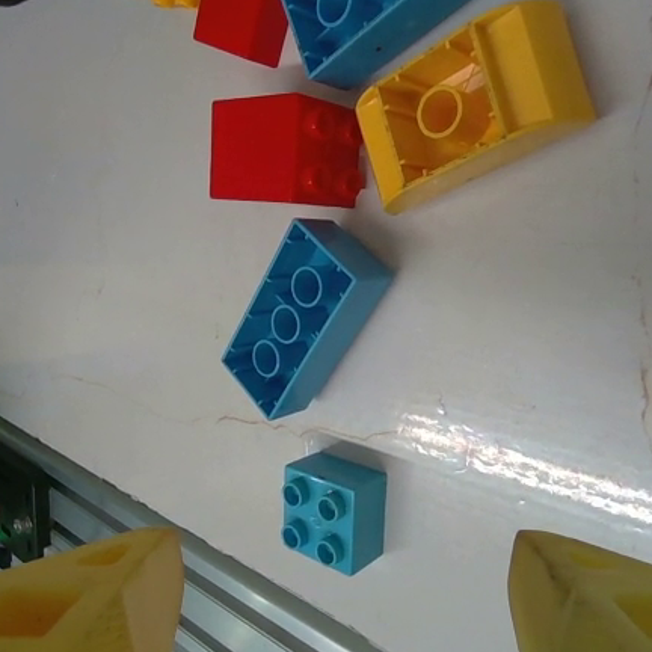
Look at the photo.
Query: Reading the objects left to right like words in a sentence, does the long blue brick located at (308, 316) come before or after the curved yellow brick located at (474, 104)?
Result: Before.
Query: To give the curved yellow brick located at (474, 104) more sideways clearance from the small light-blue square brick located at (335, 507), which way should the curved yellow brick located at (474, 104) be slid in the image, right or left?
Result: Right.
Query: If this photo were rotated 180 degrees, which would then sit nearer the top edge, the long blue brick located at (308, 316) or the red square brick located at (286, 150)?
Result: The long blue brick.
